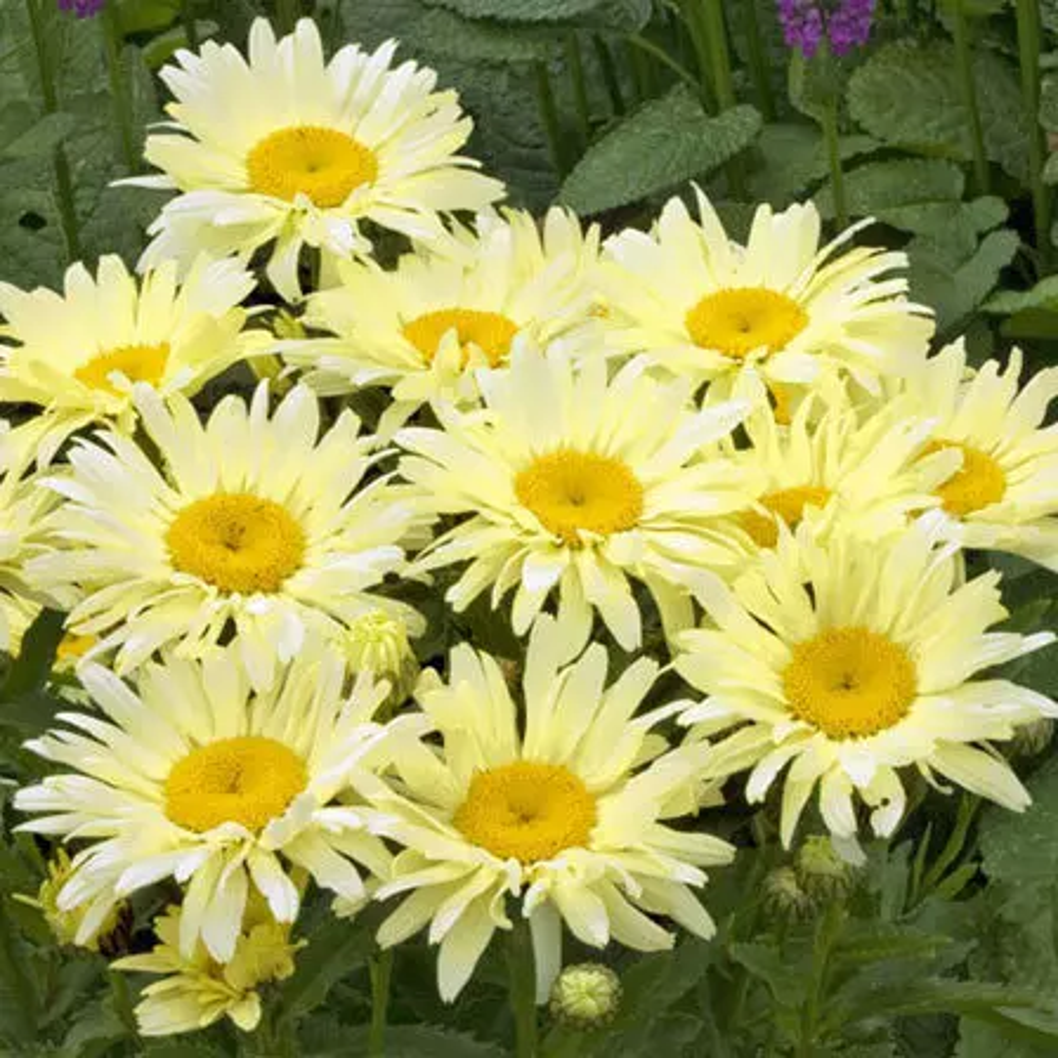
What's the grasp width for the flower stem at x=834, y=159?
approx. 0.3 cm
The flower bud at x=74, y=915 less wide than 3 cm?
yes
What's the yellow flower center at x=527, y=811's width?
approx. 2.6 cm
